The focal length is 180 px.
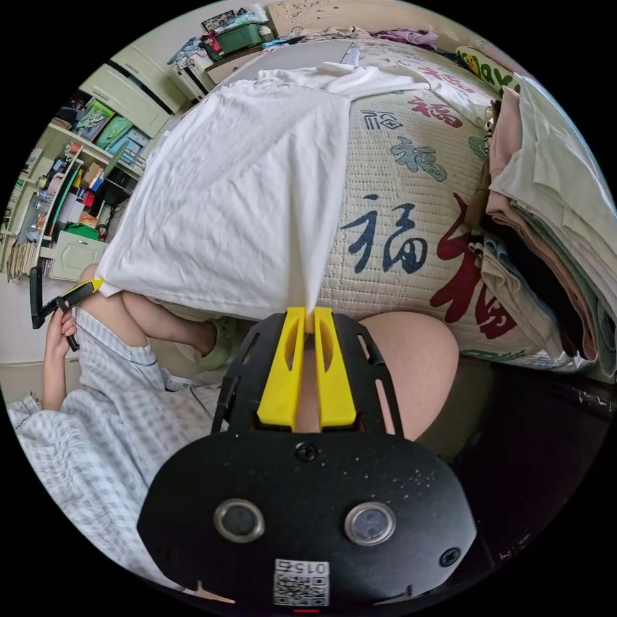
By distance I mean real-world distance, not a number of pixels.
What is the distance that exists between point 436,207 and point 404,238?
70 mm

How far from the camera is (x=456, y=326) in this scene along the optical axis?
196mm

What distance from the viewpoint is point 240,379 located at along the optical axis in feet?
0.240

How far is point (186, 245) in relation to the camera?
8.79 inches

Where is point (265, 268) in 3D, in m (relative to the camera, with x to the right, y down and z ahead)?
(-0.053, -0.055, 0.206)

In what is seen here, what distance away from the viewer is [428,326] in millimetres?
159

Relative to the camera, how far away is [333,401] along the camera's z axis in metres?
0.065

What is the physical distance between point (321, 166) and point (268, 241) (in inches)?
4.96

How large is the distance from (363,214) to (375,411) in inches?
8.12

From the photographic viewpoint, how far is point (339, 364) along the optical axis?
0.259 feet

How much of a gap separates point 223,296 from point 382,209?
23.5 cm

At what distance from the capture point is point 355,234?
0.191 m

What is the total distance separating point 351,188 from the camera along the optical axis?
19.8 centimetres

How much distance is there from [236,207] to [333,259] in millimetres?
151

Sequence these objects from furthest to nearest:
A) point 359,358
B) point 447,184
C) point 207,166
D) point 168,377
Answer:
point 168,377, point 207,166, point 447,184, point 359,358

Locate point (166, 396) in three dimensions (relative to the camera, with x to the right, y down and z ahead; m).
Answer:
(-0.233, 0.132, 0.222)

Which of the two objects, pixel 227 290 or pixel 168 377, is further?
pixel 168 377

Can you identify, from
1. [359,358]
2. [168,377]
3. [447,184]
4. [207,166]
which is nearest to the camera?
[359,358]

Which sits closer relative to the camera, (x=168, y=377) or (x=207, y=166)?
(x=207, y=166)

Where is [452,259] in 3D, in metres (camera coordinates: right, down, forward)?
(0.167, -0.066, 0.169)

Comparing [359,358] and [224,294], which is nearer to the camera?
[359,358]

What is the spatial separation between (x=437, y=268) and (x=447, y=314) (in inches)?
2.43

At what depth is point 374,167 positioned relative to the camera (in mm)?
189
